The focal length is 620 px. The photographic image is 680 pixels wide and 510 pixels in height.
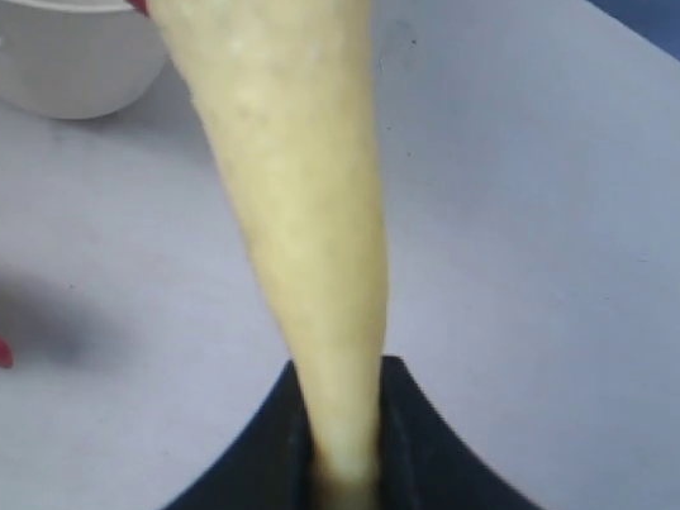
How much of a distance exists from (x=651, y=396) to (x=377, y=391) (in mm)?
382

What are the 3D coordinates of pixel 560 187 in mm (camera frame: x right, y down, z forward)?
(142, -43, 402)

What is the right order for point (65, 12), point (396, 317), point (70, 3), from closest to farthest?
point (65, 12) < point (70, 3) < point (396, 317)

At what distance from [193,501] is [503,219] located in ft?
1.101

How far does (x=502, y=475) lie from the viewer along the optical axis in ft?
1.209

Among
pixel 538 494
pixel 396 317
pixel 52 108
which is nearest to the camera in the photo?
pixel 52 108

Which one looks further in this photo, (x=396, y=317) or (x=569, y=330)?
(x=569, y=330)

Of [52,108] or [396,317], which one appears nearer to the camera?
[52,108]

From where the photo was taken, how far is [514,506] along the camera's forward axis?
0.070m

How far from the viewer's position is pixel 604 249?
1.352 feet

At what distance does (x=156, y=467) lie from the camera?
0.294 metres

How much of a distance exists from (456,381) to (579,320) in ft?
0.324

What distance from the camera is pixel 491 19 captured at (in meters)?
0.392

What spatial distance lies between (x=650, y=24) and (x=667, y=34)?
0.024 meters

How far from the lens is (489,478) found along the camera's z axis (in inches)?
3.02

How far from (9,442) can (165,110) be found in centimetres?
16.5

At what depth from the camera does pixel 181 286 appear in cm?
30.5

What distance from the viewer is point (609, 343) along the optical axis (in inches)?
16.06

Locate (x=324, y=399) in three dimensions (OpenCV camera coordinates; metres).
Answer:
(-0.002, 0.022, 0.096)

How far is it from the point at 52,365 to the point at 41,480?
0.160 feet

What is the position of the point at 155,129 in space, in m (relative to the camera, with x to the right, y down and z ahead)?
(-0.091, -0.061, 0.306)

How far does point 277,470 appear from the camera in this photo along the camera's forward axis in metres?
0.079

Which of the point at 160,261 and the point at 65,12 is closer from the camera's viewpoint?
the point at 65,12
